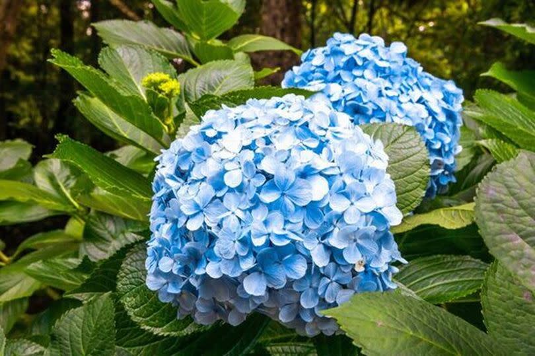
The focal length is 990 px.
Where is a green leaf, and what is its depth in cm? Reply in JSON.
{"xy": [242, 97], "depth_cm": 80.4}
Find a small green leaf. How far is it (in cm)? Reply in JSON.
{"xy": [113, 96], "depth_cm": 79.9}
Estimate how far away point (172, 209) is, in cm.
67.6
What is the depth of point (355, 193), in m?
0.66
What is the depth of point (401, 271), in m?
0.76
